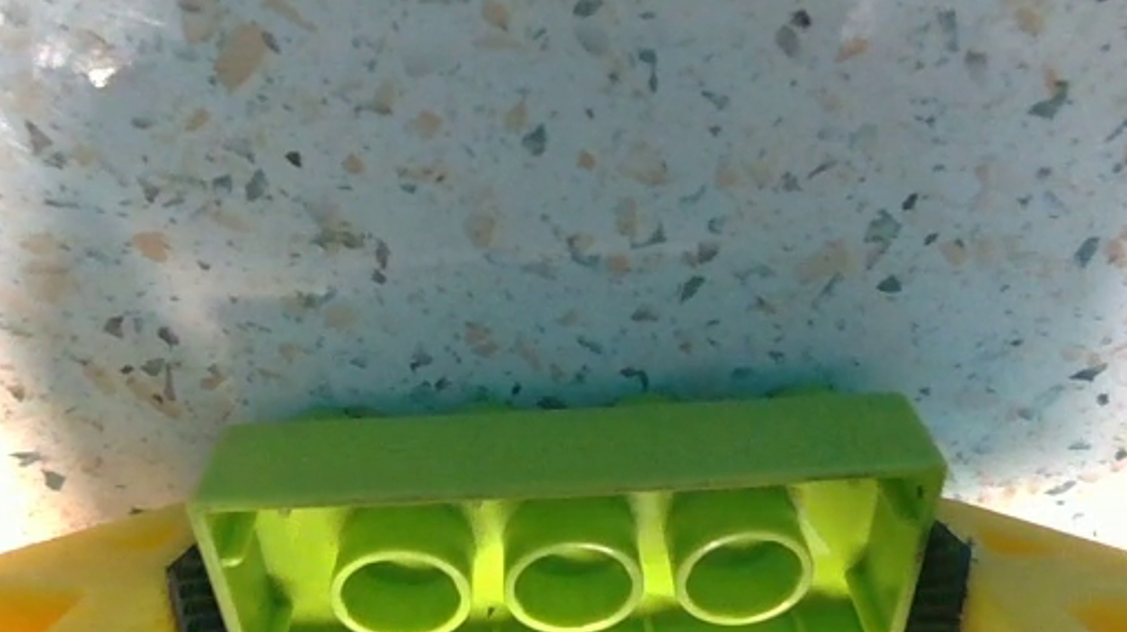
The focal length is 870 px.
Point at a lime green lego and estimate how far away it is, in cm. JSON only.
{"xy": [635, 553], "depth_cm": 8.1}
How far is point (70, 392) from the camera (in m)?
0.08
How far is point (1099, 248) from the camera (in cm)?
8.2
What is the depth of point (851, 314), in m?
0.08
